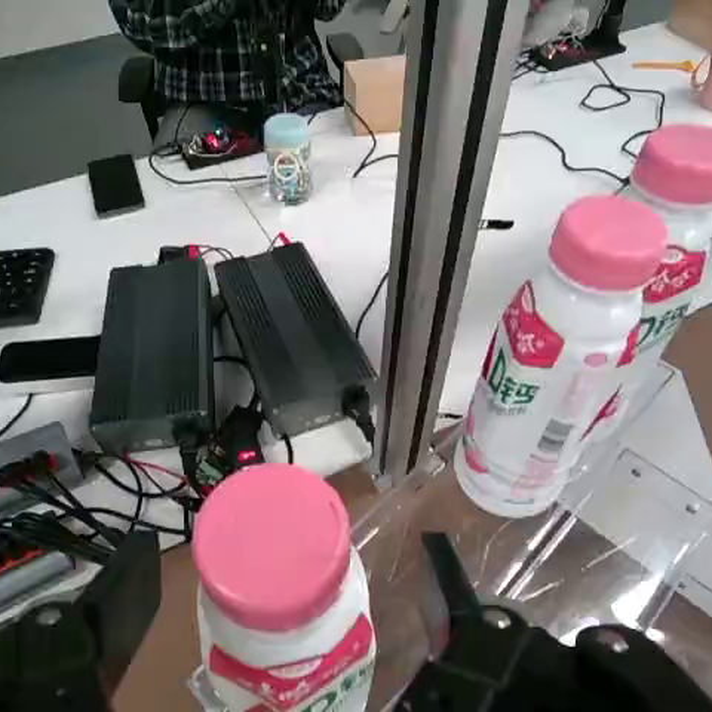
To stack the bottle seen at 565,330 on top of the pink cap seen at 272,527, which way across the picture must the bottle seen at 565,330 be moved, right or left?
left

Is it false or true that the bottle seen at 565,330 lies on the side of the pink cap seen at 272,527 opposite the left?
true

